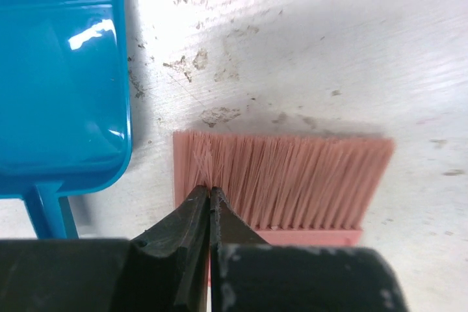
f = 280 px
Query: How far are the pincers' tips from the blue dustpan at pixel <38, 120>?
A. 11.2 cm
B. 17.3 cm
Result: A.
